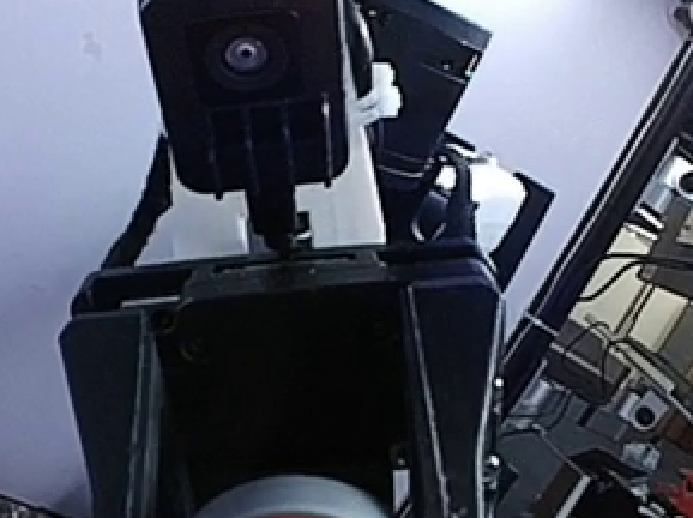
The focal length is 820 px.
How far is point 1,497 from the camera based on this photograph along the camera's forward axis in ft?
2.22

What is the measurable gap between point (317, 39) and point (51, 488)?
0.73 metres

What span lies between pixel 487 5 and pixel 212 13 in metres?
0.65

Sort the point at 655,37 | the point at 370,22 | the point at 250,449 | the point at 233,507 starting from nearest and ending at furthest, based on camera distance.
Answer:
the point at 233,507, the point at 250,449, the point at 370,22, the point at 655,37

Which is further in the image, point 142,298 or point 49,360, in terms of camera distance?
point 49,360

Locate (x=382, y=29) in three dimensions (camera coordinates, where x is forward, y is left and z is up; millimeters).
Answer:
(241, -11, 69)

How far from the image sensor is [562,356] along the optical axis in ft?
2.86

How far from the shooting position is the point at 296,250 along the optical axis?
207mm

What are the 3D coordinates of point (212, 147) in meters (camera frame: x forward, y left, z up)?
(0.166, 0.027, 0.023)

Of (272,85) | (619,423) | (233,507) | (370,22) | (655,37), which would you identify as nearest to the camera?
(233,507)

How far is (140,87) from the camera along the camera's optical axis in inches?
26.98

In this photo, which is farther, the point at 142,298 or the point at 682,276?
the point at 682,276

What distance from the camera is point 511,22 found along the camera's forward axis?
75.5 cm

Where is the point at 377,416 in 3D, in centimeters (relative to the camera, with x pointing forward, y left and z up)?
(19.5, -0.8, -3.7)

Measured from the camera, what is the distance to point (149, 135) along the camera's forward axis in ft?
2.30

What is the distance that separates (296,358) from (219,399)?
2.2 cm

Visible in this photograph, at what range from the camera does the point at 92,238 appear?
710mm

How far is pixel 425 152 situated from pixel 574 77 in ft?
1.92

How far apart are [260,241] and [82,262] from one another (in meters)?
0.54

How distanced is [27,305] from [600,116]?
58.5 centimetres

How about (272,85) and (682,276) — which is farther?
(682,276)

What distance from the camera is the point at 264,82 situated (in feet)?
0.51

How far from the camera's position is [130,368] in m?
0.17
